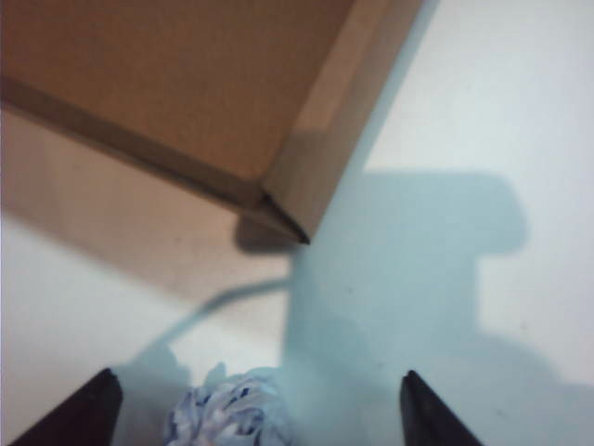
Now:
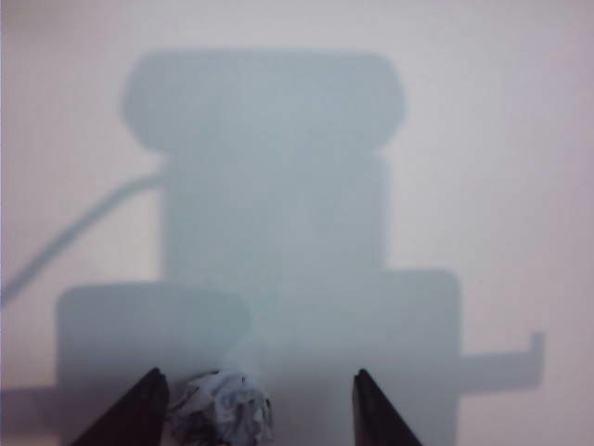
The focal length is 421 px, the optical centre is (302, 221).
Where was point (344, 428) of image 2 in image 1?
out of view
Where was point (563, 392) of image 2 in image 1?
out of view
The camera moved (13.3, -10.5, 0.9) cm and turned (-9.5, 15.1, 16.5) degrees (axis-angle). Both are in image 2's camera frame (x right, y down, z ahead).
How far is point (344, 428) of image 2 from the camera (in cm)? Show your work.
Same point in image 1: out of view, so can't triangulate
Depth ≈ 13.7 cm
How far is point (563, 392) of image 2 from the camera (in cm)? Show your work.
Same point in image 1: out of view, so can't triangulate
Depth ≈ 14.8 cm
